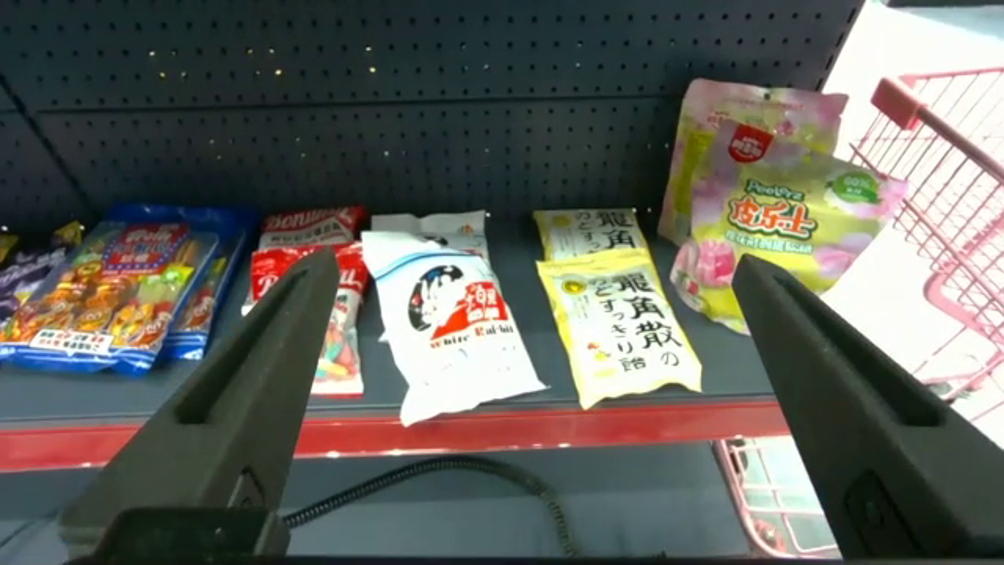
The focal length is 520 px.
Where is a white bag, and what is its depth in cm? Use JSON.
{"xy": [455, 322], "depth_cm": 47.2}
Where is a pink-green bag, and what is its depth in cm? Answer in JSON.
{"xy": [769, 196], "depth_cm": 45.9}
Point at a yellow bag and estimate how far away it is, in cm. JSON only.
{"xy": [620, 322], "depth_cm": 50.5}
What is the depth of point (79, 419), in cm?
44.6
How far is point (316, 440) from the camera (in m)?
0.44
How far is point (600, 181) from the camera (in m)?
0.62
